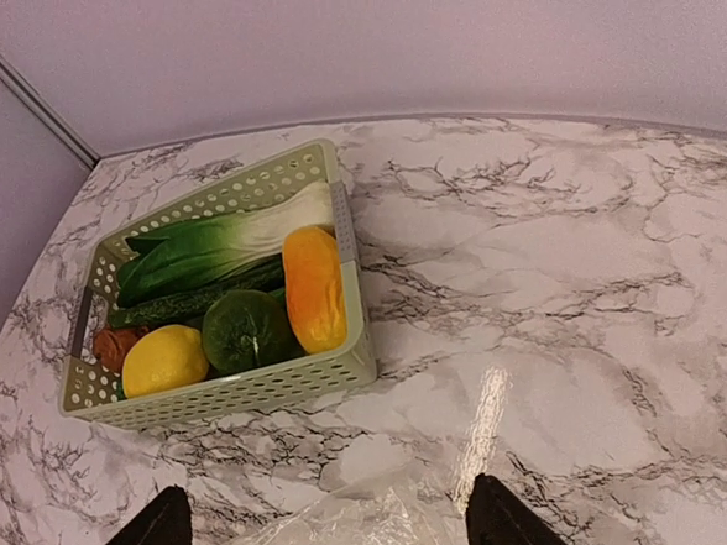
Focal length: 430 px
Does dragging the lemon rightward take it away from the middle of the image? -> no
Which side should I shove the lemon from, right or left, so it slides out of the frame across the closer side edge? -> right
